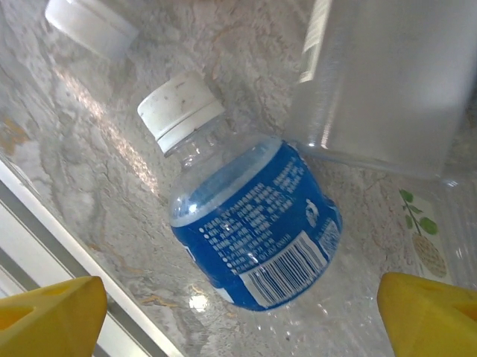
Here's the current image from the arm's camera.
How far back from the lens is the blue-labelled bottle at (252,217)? 9.7 cm
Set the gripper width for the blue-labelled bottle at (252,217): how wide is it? 5.4 cm
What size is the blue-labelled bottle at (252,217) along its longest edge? 8.9 cm
